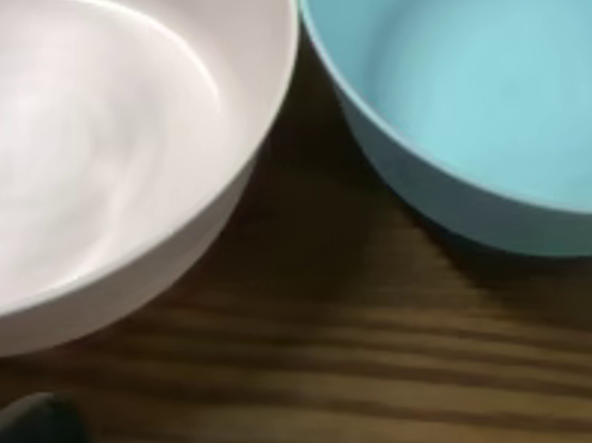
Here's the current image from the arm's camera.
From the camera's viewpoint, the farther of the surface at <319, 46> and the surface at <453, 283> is the surface at <453, 283>.
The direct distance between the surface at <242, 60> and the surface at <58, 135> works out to 4.4 centimeters.
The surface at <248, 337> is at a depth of 21.4 centimeters.
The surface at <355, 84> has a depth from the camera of 23.4 centimeters.
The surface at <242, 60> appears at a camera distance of 22.6 centimeters.
